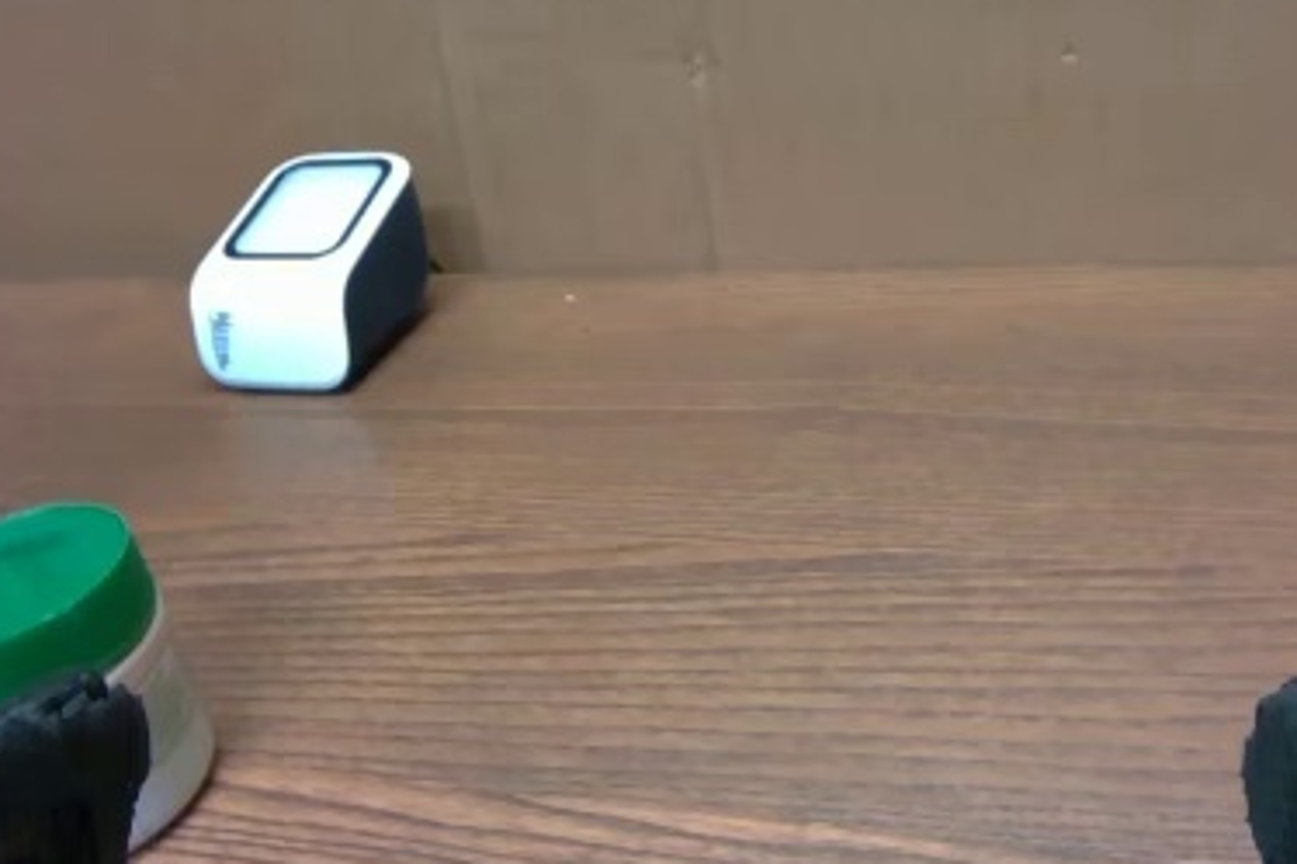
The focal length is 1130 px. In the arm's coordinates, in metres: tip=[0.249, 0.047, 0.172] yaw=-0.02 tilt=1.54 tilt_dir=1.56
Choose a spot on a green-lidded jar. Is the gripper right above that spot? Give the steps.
Green-lidded jar: at (22, 605)
Where the gripper would land: below the picture
Offset right in the picture ≈ -0.197 m
Offset up in the picture ≈ 0.158 m
Picture right, in the arm's axes = (cos(yaw), sin(yaw)) = (cos(-0.02), sin(-0.02)) = (1.000, -0.020)
Picture up, in the arm's axes = (-sin(yaw), cos(yaw)) = (0.020, 1.000)
Move = offset right × picture right + offset up × picture up = -0.197 × (1.000, -0.020) + 0.158 × (0.020, 1.000) = (-0.194, 0.162) m
New position = tip + move = (0.249, 0.047) + (-0.194, 0.162) = (0.055, 0.209) m
Length of the move = √((-0.194)² + 0.162²) = 0.253 m
Lined up (within 0.02 m)? 0.253 ≥ 0.02, so no
